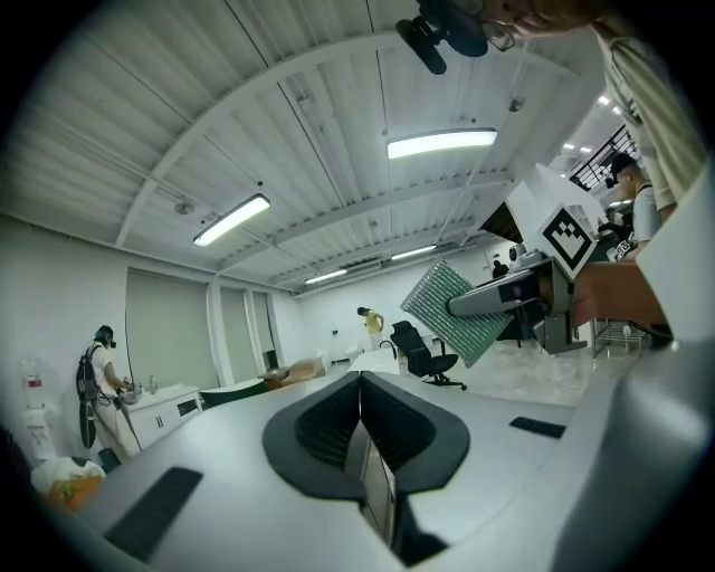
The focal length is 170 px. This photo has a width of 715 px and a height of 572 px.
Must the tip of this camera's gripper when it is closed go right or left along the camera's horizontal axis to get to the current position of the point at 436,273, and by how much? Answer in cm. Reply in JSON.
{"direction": "right", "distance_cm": 9.5}

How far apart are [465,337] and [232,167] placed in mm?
2089

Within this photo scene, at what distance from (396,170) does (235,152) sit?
178.7cm

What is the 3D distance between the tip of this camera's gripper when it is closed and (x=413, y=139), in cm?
174.1

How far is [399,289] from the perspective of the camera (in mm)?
4443

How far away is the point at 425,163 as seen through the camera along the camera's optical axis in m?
1.765

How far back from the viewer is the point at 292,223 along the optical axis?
8.009 ft

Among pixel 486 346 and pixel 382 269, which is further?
pixel 382 269

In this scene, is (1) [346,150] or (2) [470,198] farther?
(2) [470,198]

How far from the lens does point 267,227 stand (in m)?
2.331

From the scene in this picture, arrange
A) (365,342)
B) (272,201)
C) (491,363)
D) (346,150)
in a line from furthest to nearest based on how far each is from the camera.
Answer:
(365,342)
(491,363)
(272,201)
(346,150)

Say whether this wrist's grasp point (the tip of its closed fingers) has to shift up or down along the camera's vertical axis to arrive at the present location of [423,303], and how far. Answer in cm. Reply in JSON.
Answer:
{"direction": "up", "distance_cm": 3.2}

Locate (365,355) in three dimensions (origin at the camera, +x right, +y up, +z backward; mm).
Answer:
(184, -1306, -3010)

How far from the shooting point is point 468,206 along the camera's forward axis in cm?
286.9

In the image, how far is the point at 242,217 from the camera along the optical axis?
152.1cm

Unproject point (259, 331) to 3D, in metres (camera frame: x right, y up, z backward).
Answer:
(-2.404, -1.120, -3.780)

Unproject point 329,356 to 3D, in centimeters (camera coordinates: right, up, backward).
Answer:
(-77.2, -201.5, -454.2)

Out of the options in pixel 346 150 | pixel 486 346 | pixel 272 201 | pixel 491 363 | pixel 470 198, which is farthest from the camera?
pixel 470 198

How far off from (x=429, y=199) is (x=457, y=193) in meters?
0.549

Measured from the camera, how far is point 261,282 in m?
3.918

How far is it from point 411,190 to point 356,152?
104.7 centimetres

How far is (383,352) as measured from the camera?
2.881 meters

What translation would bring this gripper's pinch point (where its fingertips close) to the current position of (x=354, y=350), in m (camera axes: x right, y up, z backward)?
(-0.046, -1.712, -4.349)

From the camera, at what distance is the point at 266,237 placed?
2.578m

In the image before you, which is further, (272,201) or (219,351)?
(219,351)

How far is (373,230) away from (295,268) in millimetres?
2220

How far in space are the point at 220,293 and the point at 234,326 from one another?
760mm
